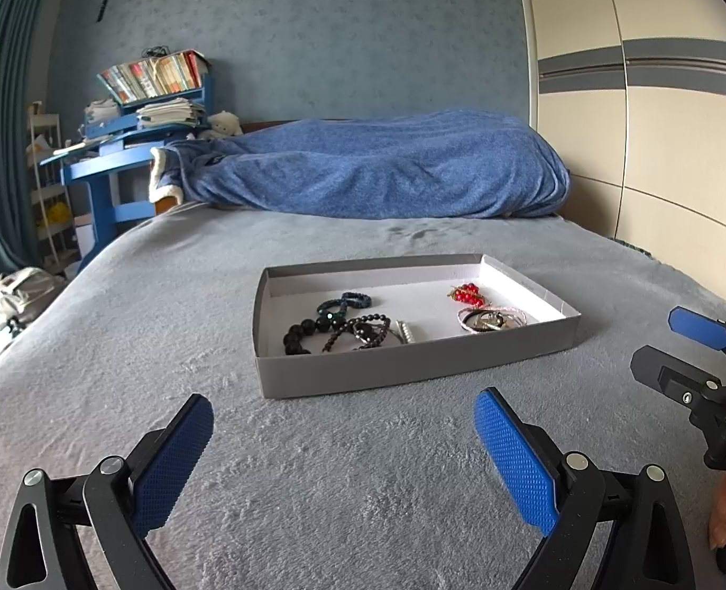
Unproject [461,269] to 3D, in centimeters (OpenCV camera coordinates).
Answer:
(13.4, -3.5, 42.6)

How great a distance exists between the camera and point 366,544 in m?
0.12

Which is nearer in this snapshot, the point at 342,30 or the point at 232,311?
the point at 232,311

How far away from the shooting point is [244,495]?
0.14 meters

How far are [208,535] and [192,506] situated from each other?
21mm

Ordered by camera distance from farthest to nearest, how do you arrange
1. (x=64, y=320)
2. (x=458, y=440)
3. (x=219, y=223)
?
1. (x=219, y=223)
2. (x=64, y=320)
3. (x=458, y=440)

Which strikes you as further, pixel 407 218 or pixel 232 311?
pixel 407 218

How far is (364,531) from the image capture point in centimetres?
12.8

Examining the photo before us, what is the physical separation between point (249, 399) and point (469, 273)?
0.33 meters

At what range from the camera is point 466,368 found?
243mm

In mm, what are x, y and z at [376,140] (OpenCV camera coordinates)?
(52, -545, 1060)

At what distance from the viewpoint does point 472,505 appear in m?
0.14

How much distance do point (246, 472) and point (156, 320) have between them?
0.23 m

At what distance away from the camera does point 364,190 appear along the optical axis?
923 mm

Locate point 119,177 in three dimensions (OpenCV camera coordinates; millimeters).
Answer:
(-1427, -714, 1437)

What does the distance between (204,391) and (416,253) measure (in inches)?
16.10

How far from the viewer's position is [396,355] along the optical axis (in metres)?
0.22

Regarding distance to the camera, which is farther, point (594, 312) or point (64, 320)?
point (594, 312)

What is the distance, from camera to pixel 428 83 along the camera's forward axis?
5.029ft

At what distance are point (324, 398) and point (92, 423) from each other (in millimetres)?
180

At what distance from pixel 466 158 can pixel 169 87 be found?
142.4 centimetres

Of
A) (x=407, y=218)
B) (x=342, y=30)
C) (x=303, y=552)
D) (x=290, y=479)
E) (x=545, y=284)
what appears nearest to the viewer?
(x=303, y=552)

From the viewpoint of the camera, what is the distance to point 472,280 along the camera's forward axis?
42.9 cm
